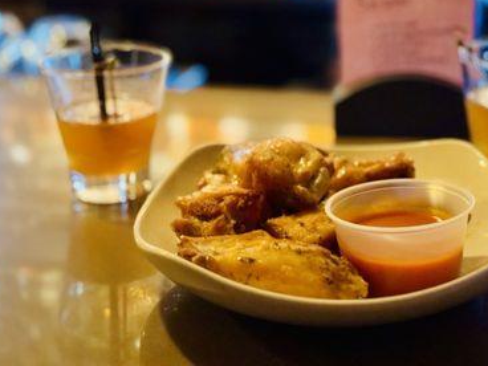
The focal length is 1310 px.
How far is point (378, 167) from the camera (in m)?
0.700
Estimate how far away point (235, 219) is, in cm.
65.7
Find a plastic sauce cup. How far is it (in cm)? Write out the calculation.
Pixel: (405, 242)
Opposite edges: (334, 226), (463, 239)
Apparent size = √((463 - 334)² + (239 - 226)²) = 130 px
True size ≈ 6.1 cm
Depth = focal length × true size / apparent size = 1310 × 6.1 / 130 = 61.5 cm
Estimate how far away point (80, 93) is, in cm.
76.4
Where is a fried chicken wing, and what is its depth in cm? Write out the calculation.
Pixel: (276, 264)
Opposite edges: (179, 244), (367, 285)
Apparent size = √((367 - 179)² + (285 - 244)²) = 192 px
True size ≈ 8.9 cm
Depth = focal length × true size / apparent size = 1310 × 8.9 / 192 = 60.7 cm
